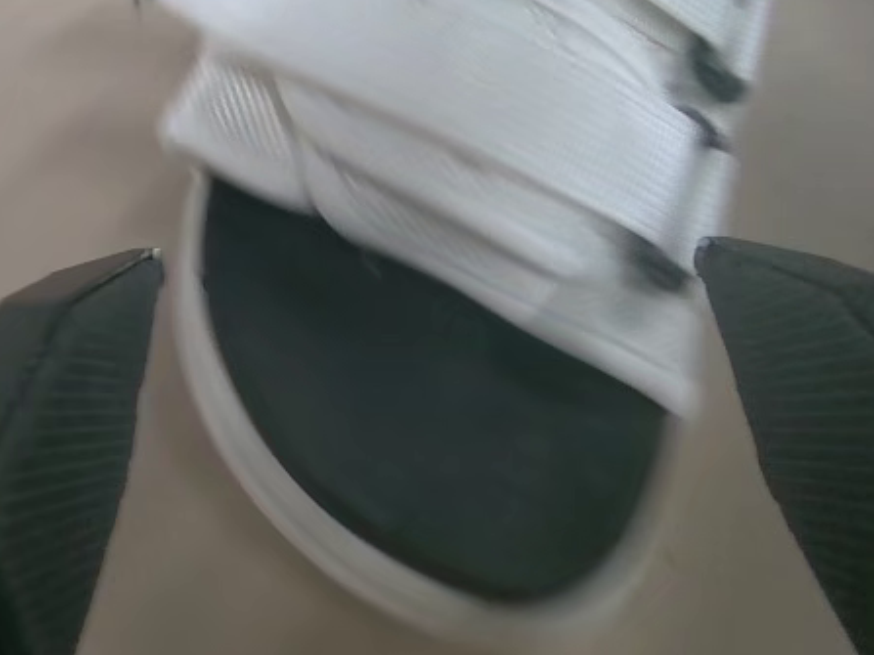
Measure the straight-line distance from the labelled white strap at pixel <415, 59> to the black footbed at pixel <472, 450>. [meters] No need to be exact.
around 0.07 meters

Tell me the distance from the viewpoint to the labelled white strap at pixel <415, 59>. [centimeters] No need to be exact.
around 14 centimeters

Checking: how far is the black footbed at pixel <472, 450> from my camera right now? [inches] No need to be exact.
around 5 inches

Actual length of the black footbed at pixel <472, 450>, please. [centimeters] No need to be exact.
around 7 centimeters

